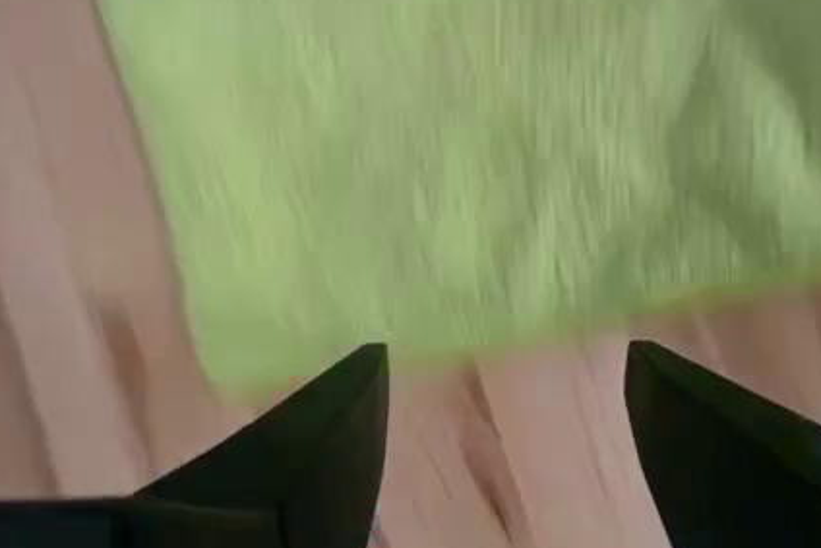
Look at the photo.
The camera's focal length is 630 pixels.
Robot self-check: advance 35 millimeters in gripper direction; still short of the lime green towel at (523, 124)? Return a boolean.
True
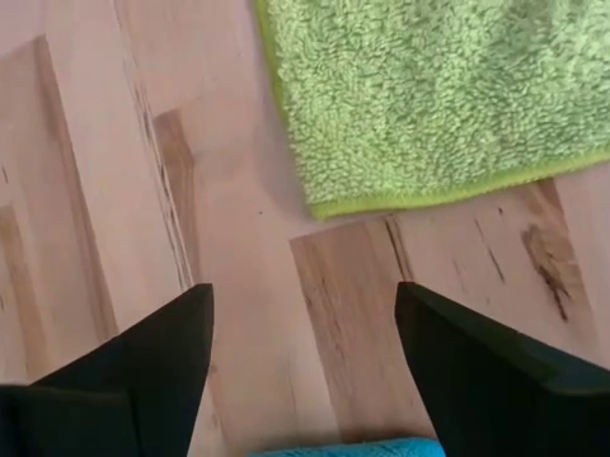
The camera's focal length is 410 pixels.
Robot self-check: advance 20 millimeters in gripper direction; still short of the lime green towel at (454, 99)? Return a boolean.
True
